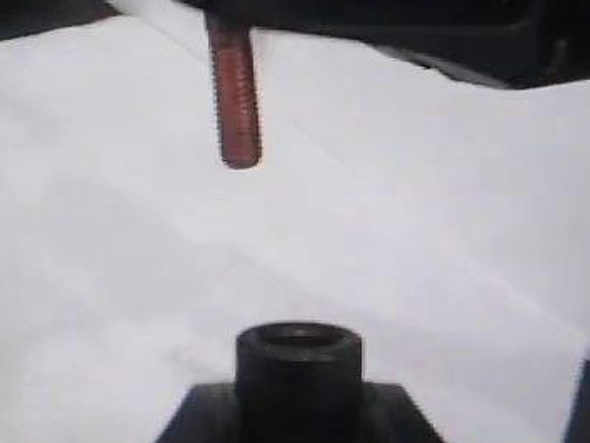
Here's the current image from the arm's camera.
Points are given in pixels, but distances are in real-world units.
> Q: distance between the spot at (x=290, y=400) and the spot at (x=132, y=377)?
~42.1 centimeters.
> If I drew a straight line from the spot at (x=362, y=134) to the spot at (x=314, y=102), how long would it be?
~6.3 centimeters.
> Camera distance of the spot at (x=362, y=134)?
~83.4 centimeters.
> Find the depth of the spot at (x=290, y=400).
~10.3 centimeters.
> Please tell me whether the spot at (x=182, y=237) or the spot at (x=337, y=184) is farther from the camera.
The spot at (x=337, y=184).
> The spot at (x=132, y=377): more than 100 centimeters from the lens or not?
No.
> Can you measure the spot at (x=374, y=112) to the spot at (x=182, y=237)?
~28.4 centimeters.
> Tell me how far into the scene the spot at (x=314, y=102) sits, measured from the camera.
~85.2 centimeters.
